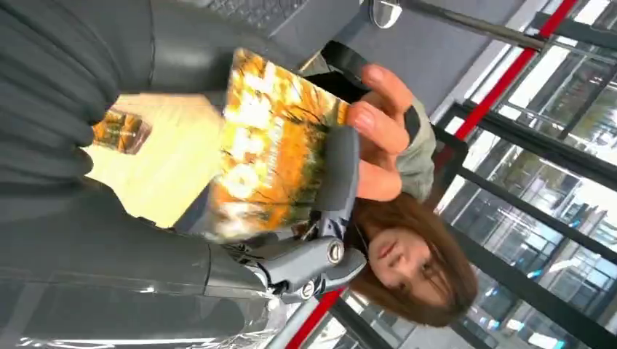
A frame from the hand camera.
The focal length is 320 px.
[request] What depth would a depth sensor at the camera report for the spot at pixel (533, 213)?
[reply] 2.906 m.
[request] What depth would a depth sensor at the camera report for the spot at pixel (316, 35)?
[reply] 0.615 m.
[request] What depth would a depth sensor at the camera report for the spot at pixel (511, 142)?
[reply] 3.189 m.
